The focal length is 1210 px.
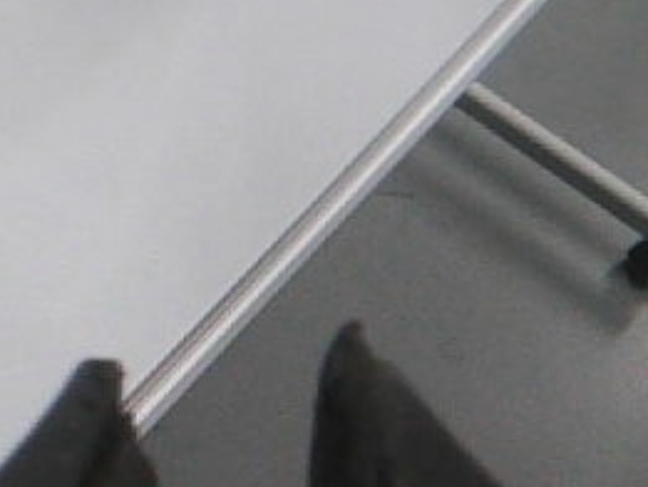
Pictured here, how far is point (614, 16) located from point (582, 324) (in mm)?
430

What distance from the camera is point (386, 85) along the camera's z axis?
471 mm

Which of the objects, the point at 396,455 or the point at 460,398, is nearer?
the point at 396,455

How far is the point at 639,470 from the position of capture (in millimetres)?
1245

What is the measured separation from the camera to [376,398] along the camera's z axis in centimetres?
10.6

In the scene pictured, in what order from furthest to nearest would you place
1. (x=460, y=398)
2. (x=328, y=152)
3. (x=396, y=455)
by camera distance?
(x=460, y=398) → (x=328, y=152) → (x=396, y=455)

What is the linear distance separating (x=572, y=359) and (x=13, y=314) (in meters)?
0.988

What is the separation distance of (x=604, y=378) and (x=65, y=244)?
988 millimetres

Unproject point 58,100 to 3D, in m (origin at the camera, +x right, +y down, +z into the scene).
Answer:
(-0.080, -0.043, 0.362)

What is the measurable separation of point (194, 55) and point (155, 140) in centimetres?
3.1

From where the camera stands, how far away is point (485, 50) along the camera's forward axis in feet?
1.641

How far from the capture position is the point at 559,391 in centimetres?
127.4

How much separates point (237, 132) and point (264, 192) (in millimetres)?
30

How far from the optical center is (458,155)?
1.398 meters

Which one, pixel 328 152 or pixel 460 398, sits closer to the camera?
pixel 328 152

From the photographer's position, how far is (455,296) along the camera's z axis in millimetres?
1309

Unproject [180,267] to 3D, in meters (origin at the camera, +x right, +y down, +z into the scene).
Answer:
(-0.050, 0.008, 0.420)

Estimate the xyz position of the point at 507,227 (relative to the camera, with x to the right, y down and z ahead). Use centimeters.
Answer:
(20.2, -1.9, 136.0)

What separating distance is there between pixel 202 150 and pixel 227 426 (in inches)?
31.95

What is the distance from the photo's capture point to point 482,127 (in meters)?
1.421

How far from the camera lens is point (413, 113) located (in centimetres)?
48.6

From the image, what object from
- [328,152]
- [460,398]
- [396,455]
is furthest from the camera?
[460,398]
